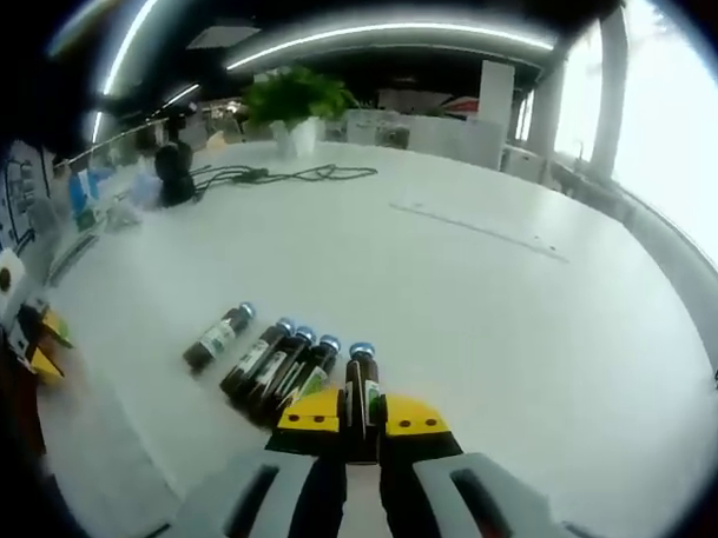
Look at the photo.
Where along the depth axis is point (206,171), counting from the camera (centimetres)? approx. 65.9 centimeters
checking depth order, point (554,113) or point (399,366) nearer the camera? point (399,366)
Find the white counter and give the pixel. (475,301)
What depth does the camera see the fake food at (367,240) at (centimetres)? I can't spot any fake food.
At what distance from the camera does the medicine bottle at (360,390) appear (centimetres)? approx. 10.7 centimeters
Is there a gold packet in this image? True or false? false
